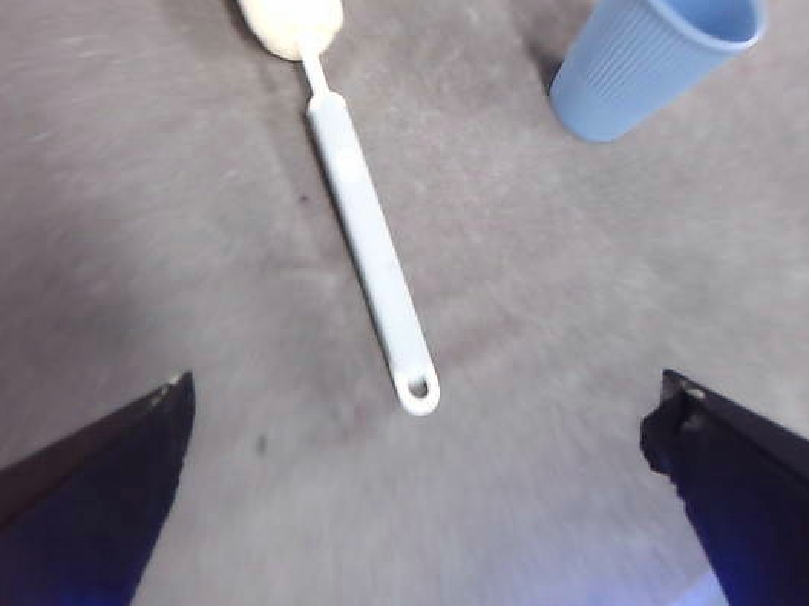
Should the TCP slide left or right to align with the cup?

right

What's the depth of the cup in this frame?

36 centimeters

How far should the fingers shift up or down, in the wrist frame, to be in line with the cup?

up 4 centimeters

